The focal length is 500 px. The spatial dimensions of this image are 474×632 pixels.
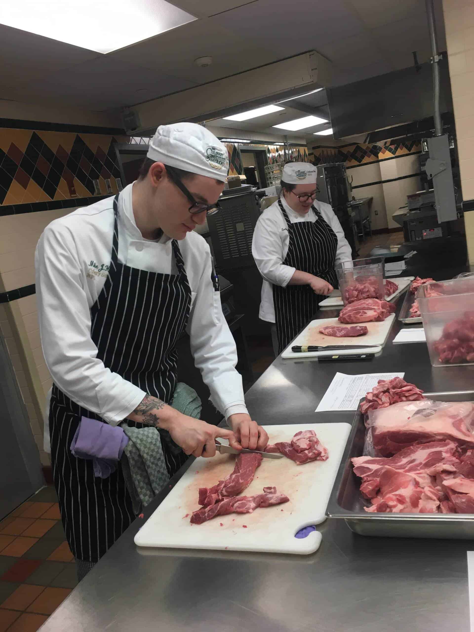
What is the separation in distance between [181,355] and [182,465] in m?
2.36

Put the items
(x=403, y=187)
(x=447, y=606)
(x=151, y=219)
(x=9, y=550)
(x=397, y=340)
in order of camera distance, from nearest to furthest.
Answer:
1. (x=447, y=606)
2. (x=151, y=219)
3. (x=397, y=340)
4. (x=9, y=550)
5. (x=403, y=187)

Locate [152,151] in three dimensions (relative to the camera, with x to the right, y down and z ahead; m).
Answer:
(-0.27, -0.53, 1.62)

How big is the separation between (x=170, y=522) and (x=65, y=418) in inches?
26.9

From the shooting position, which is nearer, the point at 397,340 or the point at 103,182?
the point at 397,340

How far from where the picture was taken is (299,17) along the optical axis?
11.6 feet

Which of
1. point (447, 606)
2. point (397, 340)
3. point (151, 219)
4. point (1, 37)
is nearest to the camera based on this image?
point (447, 606)

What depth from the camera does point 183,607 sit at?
0.93m

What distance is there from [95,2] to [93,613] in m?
2.77

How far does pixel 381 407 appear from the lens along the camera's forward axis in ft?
4.38

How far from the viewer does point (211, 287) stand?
191 centimetres

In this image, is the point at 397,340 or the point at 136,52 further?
the point at 136,52

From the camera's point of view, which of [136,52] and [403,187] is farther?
[403,187]

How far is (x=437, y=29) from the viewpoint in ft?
14.7

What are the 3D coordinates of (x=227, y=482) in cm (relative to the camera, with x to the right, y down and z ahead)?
(-3, 42, 125)

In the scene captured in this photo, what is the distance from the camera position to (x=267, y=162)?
926cm

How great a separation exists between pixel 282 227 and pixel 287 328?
0.71 meters

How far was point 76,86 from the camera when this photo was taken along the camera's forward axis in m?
3.94

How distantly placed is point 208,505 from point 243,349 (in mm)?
3250

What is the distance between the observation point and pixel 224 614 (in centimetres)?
90

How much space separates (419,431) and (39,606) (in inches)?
97.5

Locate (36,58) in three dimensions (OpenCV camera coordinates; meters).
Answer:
(-1.28, -1.65, 3.21)

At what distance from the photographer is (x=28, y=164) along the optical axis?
153 inches
